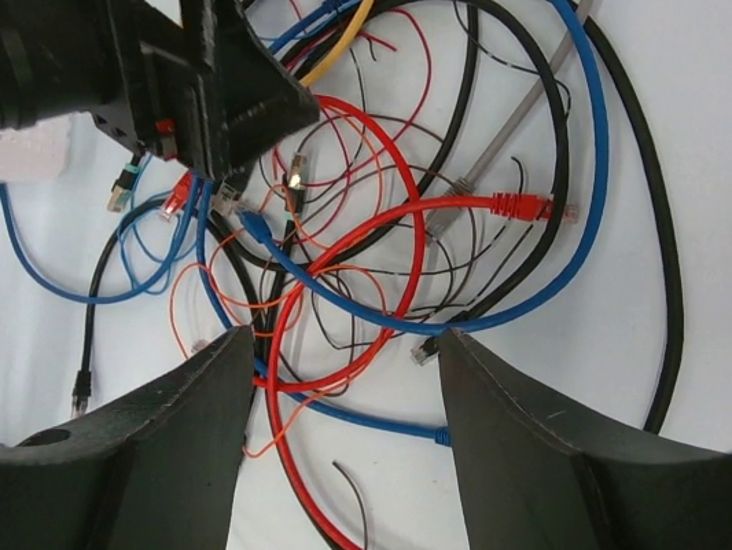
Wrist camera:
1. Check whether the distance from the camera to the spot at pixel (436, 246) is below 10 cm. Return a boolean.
False
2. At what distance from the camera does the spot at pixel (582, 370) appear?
27.3 cm.
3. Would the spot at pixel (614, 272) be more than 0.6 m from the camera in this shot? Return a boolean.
False
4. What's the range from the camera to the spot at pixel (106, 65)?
Its depth is about 21.8 cm.
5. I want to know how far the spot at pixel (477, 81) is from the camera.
Looks like 30.7 cm.
